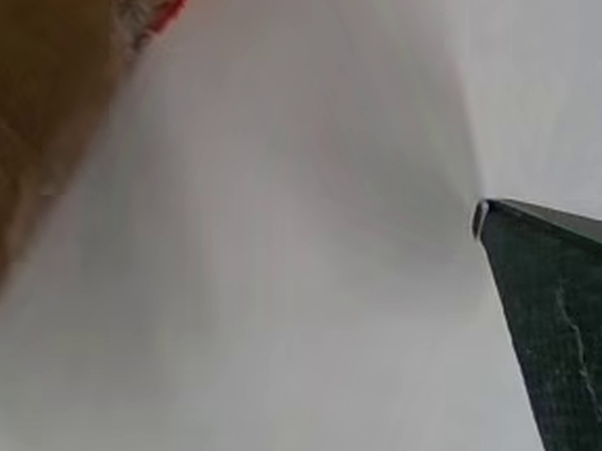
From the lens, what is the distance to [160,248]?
0.10 meters

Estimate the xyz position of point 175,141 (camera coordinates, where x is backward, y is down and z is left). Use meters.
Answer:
(-0.103, -0.011, 0.016)

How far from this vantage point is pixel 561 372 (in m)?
0.09

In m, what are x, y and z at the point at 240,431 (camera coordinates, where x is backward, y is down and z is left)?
(-0.113, 0.027, 0.008)

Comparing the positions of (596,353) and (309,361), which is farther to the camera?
(309,361)

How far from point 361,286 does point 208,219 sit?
0.86 inches

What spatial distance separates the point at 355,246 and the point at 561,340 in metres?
0.03

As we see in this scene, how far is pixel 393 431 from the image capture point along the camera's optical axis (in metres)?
0.12

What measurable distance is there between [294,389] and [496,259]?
31 mm

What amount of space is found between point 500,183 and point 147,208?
46mm

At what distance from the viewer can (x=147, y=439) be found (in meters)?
0.11

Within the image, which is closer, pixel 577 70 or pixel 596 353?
pixel 596 353

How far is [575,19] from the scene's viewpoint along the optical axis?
110mm

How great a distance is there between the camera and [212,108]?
0.10m

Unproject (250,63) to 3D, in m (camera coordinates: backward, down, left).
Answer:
(-0.103, -0.020, 0.006)

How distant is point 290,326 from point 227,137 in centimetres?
2.6

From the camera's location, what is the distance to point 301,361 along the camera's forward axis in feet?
0.37

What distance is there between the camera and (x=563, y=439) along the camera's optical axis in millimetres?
91

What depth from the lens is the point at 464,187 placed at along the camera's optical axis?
112 millimetres

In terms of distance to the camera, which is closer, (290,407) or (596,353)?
(596,353)
